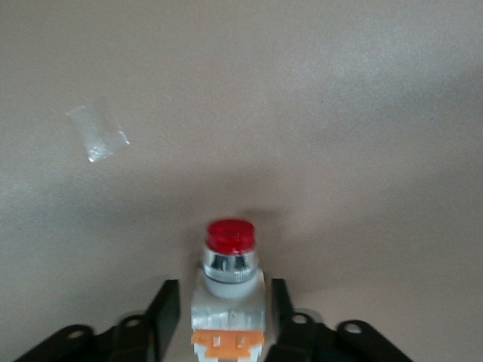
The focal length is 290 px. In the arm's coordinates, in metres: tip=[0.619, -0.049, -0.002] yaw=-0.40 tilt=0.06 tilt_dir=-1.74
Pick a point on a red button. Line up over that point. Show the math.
Red button: pixel (229, 286)
Where the gripper would land: (225, 294)
Gap right in the picture: about 0.004 m
Gap up in the picture: about 0.017 m
Picture right, in the arm's axes = (cos(yaw), sin(yaw)) = (cos(-0.40), sin(-0.40)) = (0.921, -0.389)
Picture up, in the arm's axes = (-sin(yaw), cos(yaw)) = (0.389, 0.921)
Move = gap right * picture right + gap up * picture up = 0.004 * (0.921, -0.389) + 0.017 * (0.389, 0.921) = (0.010, 0.014) m
New position = tip + move = (0.619, -0.049) + (0.010, 0.014) = (0.629, -0.035) m
Distance to move = sqrt(0.010^2 + 0.014^2) = 0.017 m
Lined up to begin with (within 0.02 m)? 0.017 < 0.02, so yes
